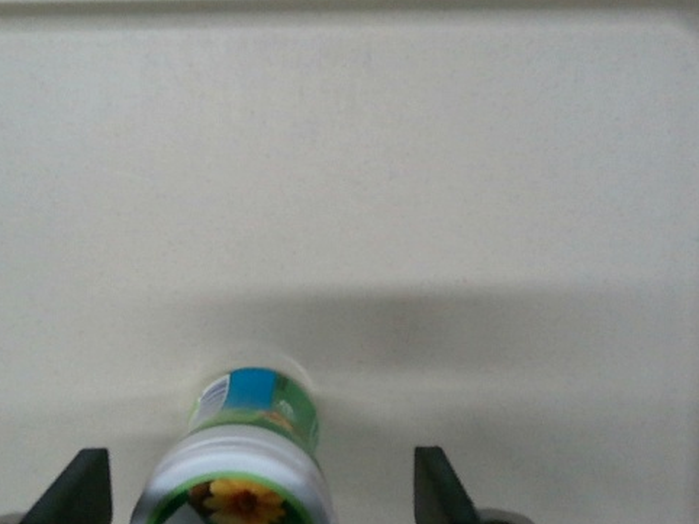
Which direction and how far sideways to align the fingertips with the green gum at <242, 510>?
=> 0.5 cm to the left
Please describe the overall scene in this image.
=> A plain off-white surface fills most of the view, with soft shadows falling across it. Near the bottom is a container with a pale body, green and blue labelling and a yellow flower image. Dark gripper fingers are visible on either side of it.
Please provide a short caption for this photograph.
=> A container with a colourful label lies between the dark fingers of a gripper.
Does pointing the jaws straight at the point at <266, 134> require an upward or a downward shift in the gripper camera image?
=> Up
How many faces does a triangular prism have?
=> A triangular prism has five faces.
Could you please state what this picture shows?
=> The picture shows a container with a green, blue and white label and a yellow flower design, positioned between two dark gripper fingers over a plain pale surface.
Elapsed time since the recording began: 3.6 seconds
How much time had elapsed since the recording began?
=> 3.6 seconds
